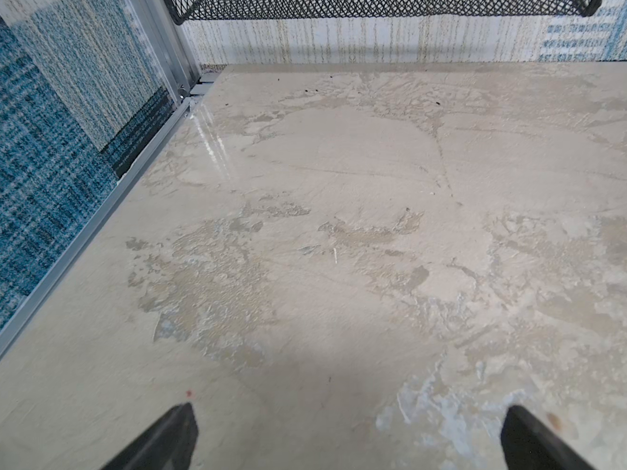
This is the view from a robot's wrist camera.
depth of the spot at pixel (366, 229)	0.223 m.
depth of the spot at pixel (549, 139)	0.251 m.
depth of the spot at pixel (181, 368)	0.184 m.
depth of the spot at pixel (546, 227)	0.199 m.
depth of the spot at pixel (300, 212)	0.243 m.
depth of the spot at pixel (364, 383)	0.161 m.
